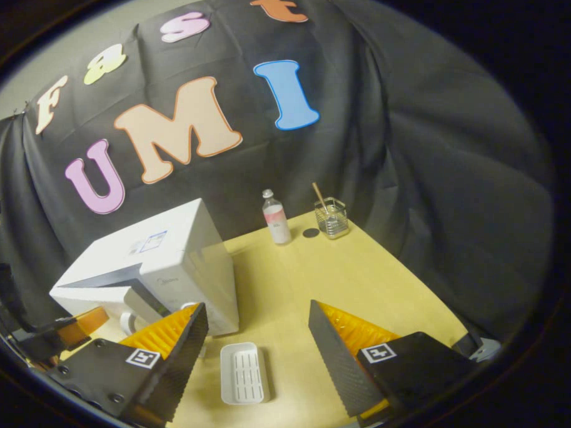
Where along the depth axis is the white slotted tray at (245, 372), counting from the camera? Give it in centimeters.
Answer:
Approx. 23.5 cm.
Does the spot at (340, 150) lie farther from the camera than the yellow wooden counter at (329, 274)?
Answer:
Yep.
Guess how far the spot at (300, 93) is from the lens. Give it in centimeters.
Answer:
Approx. 53.3 cm.
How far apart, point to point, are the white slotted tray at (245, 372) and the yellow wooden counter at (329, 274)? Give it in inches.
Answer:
Approx. 12.4 in.
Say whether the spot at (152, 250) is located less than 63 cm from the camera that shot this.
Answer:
Yep.
